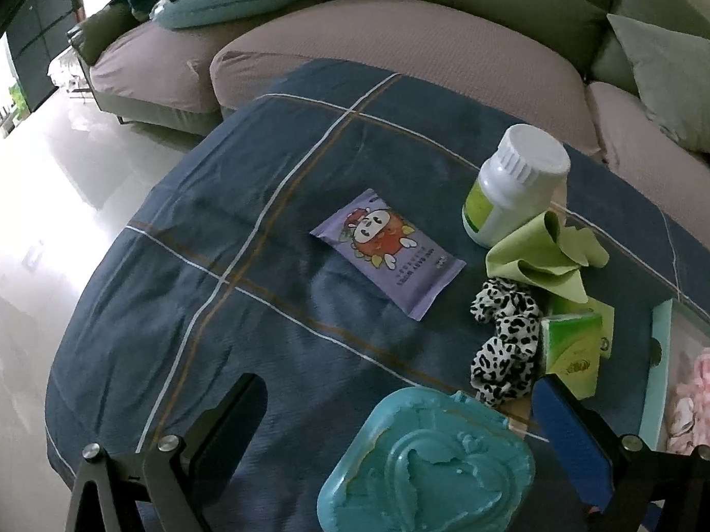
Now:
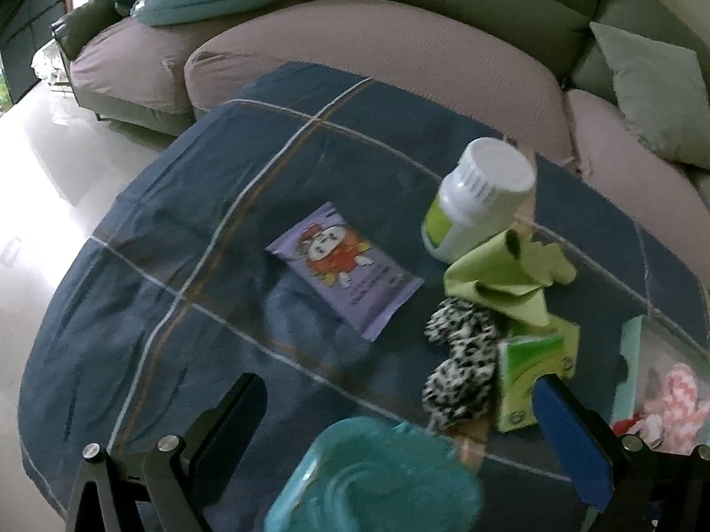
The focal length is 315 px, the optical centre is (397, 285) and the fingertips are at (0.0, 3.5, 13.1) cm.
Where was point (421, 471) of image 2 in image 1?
[477, 438]
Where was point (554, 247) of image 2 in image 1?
[588, 231]
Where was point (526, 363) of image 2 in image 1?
[566, 341]
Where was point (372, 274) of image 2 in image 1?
[417, 256]
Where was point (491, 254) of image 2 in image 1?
[531, 235]
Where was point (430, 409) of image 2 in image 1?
[477, 387]
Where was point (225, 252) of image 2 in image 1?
[267, 237]
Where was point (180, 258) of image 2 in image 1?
[221, 244]
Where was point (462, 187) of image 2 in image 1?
[502, 170]
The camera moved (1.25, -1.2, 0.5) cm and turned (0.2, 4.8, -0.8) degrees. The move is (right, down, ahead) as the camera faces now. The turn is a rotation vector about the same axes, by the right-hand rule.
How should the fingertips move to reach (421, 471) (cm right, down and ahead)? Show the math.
Same point in image 1: (477, 438)
Lens distortion: too large to triangulate
Depth by eye ≈ 11.1 cm
Right of the camera ≈ 1.0 cm
Down from the camera ≈ 7.5 cm
From the fingertips = (right, down, depth) − fingertips = (1.0, 7.5, 11.1) − (0.0, 3.5, 13.1) = (1.0, 4.0, -2.0) cm
Would closing now pinch that exact spot? no
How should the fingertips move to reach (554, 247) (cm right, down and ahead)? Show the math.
Same point in image 1: (588, 231)
Lens distortion: too large to triangulate
Depth by eye ≈ 25.5 cm
Right of the camera ≈ 14.1 cm
Down from the camera ≈ -3.4 cm
From the fingertips = (right, down, depth) − fingertips = (14.1, -3.4, 25.5) − (0.0, 3.5, 13.1) = (14.1, -6.9, 12.4) cm
Would closing now pinch that exact spot? no
